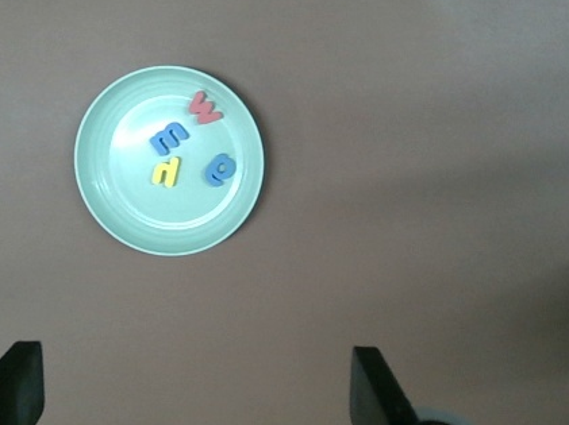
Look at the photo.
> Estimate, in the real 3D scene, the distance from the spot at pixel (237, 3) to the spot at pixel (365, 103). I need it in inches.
6.7 inches
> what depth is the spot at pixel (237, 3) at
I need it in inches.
20.9 inches
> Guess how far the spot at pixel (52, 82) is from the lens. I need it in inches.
21.3 inches
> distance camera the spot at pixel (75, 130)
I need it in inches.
21.7 inches
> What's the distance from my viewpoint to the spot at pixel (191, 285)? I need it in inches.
23.2 inches
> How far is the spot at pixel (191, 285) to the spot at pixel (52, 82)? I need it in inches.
10.7 inches
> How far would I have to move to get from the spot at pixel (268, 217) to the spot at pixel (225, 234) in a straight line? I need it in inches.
2.1 inches
